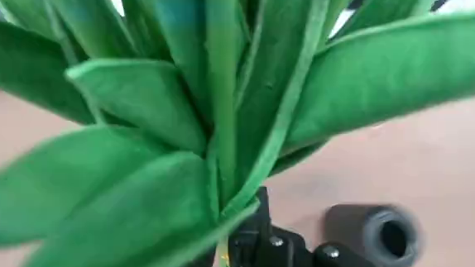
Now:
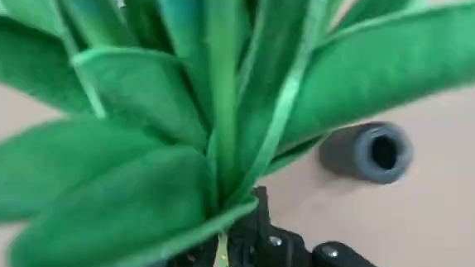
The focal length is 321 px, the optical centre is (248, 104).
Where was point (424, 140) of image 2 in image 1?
[432, 223]
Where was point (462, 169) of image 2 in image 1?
[473, 259]
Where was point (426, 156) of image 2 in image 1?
[434, 241]
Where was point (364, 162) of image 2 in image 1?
[374, 247]
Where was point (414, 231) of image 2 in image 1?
out of view
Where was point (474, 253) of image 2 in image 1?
out of view
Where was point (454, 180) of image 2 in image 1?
out of view
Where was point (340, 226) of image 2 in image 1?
out of view
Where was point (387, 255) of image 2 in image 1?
out of view
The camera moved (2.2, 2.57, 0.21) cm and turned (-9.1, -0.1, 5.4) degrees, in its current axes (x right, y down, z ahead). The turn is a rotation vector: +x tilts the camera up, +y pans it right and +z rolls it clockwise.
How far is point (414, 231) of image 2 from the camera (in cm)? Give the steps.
Same point in image 1: out of view, so can't triangulate
Estimated depth ≈ 64.5 cm
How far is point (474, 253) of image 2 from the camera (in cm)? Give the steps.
Same point in image 1: out of view, so can't triangulate
Estimated depth ≈ 64.8 cm
